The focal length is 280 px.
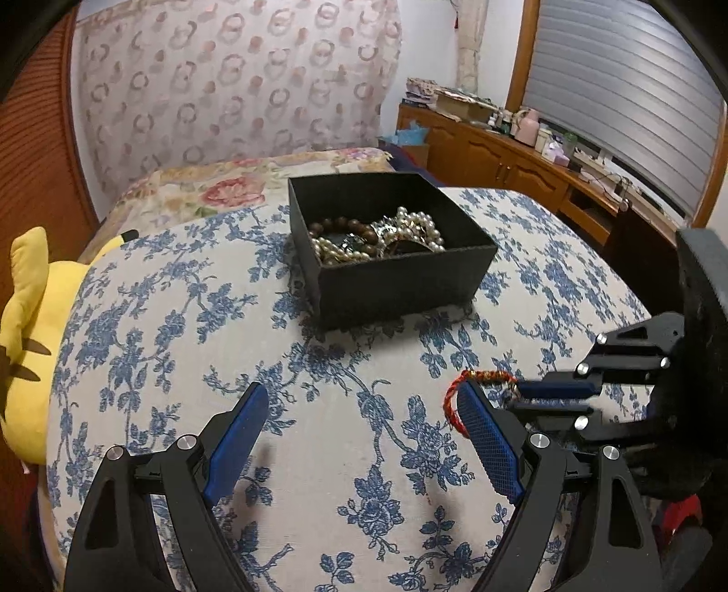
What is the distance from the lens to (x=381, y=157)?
1.247 meters

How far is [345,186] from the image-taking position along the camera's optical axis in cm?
23.9

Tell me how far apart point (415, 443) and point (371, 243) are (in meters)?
0.155

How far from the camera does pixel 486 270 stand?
0.196m

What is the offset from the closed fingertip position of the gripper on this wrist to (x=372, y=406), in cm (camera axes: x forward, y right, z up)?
(2.4, 0.5, -2.1)

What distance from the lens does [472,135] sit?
137.9cm

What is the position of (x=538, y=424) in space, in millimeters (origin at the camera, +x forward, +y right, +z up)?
(129, 101, -66)

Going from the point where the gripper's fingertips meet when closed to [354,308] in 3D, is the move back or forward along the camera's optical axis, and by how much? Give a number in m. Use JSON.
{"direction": "forward", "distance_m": 0.045}

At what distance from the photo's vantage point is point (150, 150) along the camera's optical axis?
125.8 cm

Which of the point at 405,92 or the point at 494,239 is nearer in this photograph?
the point at 494,239

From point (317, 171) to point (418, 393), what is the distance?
114.1 cm

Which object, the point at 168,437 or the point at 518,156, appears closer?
the point at 168,437

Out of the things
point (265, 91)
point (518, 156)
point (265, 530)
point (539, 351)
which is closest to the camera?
point (265, 530)

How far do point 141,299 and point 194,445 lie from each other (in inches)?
7.45

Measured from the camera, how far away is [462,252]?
170 millimetres

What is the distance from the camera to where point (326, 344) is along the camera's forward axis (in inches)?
7.10

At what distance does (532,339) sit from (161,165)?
7.241 feet

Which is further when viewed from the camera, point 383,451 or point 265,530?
point 383,451

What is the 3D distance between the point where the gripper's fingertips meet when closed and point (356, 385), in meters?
0.034

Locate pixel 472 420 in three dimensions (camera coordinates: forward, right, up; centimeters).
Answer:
(9.8, 4.3, -4.3)

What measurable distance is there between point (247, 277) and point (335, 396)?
0.124 metres

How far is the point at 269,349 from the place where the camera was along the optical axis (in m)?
0.172

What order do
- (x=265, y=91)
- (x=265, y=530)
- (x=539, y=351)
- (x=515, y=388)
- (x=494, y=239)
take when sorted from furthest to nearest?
(x=265, y=91), (x=494, y=239), (x=539, y=351), (x=515, y=388), (x=265, y=530)

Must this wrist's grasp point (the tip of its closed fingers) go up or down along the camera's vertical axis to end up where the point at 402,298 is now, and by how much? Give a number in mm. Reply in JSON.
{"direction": "up", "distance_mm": 42}

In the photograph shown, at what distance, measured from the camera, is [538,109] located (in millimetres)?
1238

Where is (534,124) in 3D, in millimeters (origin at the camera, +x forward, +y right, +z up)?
(1156, 1015, 1105)

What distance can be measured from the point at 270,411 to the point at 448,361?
11.8 cm
